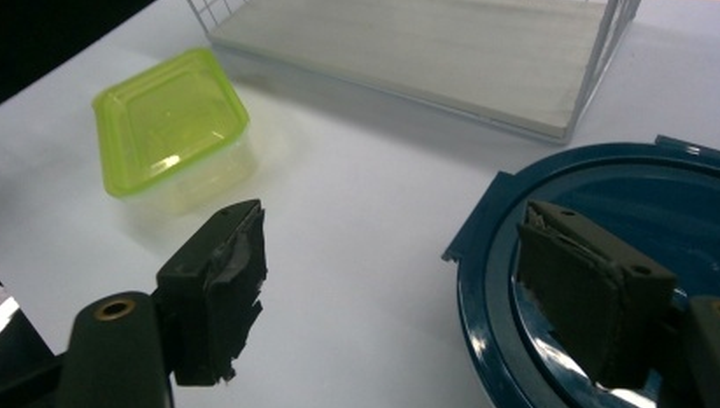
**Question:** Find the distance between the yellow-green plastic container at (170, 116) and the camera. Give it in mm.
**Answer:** 307

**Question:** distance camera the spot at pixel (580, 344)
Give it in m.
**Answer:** 0.076

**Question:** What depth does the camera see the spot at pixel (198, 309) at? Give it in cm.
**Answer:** 6.8

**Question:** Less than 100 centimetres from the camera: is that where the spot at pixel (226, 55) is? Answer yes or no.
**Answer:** yes

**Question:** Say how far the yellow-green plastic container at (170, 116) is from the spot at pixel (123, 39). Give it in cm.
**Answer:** 29.1

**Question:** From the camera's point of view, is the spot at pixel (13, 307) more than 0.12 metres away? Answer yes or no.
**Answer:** yes

